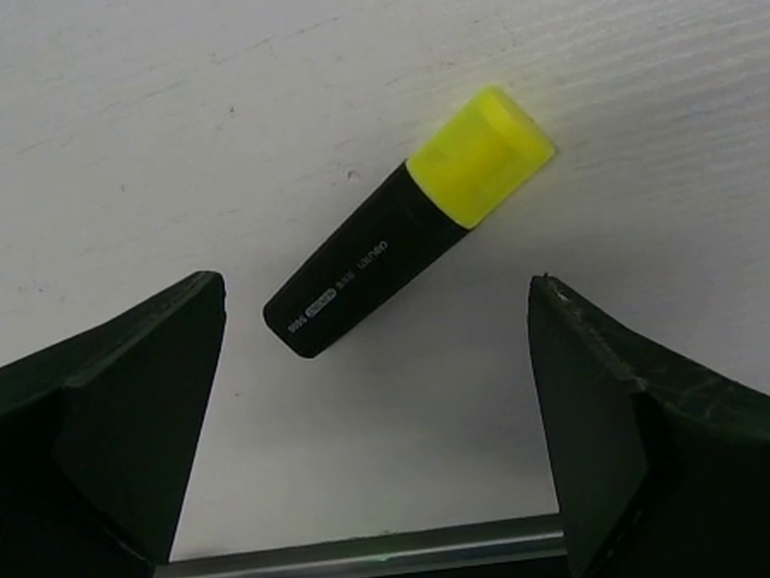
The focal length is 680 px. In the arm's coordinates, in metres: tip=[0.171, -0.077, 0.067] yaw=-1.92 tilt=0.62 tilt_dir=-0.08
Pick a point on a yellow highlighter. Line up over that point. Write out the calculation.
Yellow highlighter: at (410, 225)
Spot straight below the gripper: (409, 228)
Error right in the image ≈ 0.000 m
Error up in the image ≈ 0.001 m
Image right, in the arm's axes = (cos(yaw), sin(yaw)) = (cos(-1.92), sin(-1.92)) = (-0.342, -0.940)
Image up, in the arm's axes = (-sin(yaw), cos(yaw)) = (0.940, -0.342)
Move = error right × image right + error up × image up = 0.000 × (-0.342, -0.940) + 0.001 × (0.940, -0.342) = (0.001, 0.000) m
New position = tip + move = (0.171, -0.077) + (0.001, 0.000) = (0.172, -0.077) m
Length of the move = √(0.001² + 0.000²) = 0.001 m
Lined up before the move (within 0.02 m)? 0.001 < 0.02, so yes
